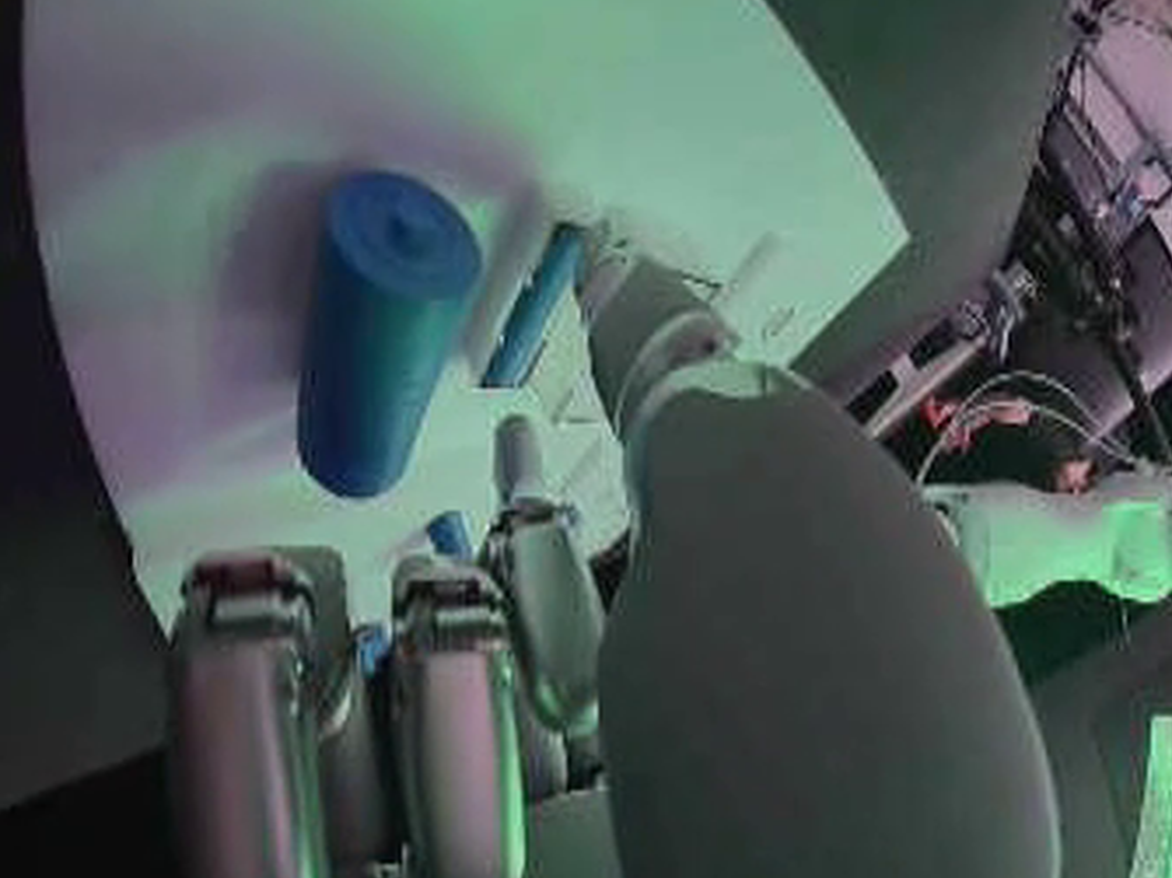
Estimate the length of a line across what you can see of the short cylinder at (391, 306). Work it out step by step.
Actual span ≈ 6.4 cm
Edges: (366, 497), (409, 178)
Span in pixels = √((409 − 366)² + (497 − 178)²) = 322 px
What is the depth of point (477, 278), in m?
0.09
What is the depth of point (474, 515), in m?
0.22
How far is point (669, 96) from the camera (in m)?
0.11
